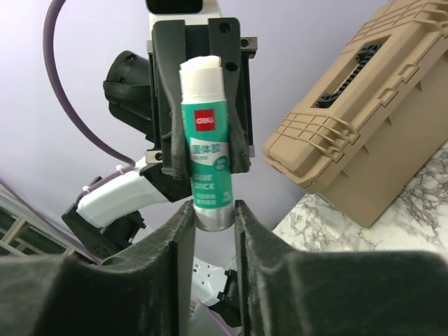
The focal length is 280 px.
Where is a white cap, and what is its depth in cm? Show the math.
Position in the image: (201, 73)
Opposite edges: (199, 56), (204, 102)
Span in the image = √((204 − 199)² + (102 − 56)²) = 46 px
Physical span ≈ 1.9 cm
Distance = focal length × physical span ÷ span in the image = 280 × 1.9 ÷ 46 = 11.6 cm
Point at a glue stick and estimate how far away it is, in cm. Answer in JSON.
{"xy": [204, 103], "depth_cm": 11.1}
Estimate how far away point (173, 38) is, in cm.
17.5
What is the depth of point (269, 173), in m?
0.81
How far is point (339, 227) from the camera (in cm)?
59.4
